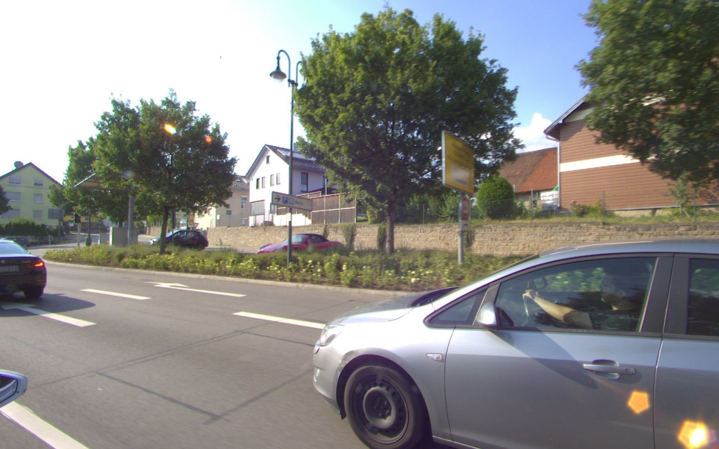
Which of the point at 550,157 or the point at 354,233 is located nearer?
the point at 354,233

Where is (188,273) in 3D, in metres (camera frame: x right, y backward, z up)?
(-6.05, -13.38, -1.67)

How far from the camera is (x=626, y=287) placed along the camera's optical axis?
2.23m

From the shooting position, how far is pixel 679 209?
16773 mm

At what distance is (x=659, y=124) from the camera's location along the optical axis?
9126mm

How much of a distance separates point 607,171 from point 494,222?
5920 millimetres

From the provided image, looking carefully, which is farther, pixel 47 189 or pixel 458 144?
pixel 47 189

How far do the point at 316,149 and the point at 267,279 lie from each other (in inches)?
201

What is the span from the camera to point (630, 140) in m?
8.94

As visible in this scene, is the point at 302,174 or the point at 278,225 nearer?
the point at 278,225

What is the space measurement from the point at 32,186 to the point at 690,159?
86.3m

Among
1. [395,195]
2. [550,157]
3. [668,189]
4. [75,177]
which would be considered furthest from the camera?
[550,157]

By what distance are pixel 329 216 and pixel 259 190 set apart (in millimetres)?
19359

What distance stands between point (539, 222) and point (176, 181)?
17953mm

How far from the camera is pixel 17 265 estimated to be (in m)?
8.07

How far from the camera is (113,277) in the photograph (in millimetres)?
13144

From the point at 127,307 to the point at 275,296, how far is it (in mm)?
3084

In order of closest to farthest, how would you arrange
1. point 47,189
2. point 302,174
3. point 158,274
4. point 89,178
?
point 158,274, point 89,178, point 302,174, point 47,189

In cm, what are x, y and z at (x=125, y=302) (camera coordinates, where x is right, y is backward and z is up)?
(-521, -841, -166)

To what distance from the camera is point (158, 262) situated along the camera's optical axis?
14817mm

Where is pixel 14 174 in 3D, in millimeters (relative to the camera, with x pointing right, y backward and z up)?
(-58650, -64650, 8207)

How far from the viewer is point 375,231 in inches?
1026

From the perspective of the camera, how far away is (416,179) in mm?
12905
